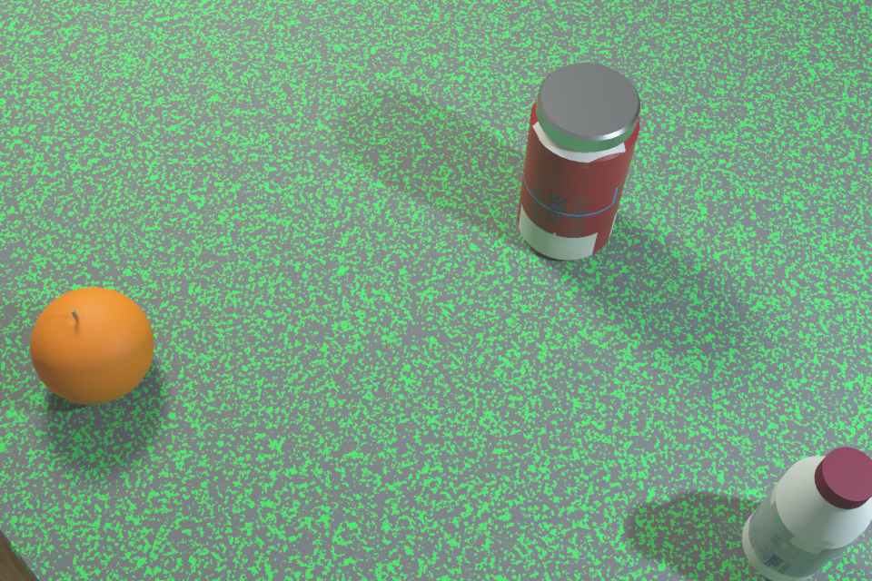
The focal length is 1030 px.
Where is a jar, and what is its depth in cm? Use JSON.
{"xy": [577, 159], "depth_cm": 64.8}
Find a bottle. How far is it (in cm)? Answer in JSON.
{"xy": [810, 515], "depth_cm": 55.6}
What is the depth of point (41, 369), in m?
0.646
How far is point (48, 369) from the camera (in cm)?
64.1
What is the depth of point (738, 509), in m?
0.656
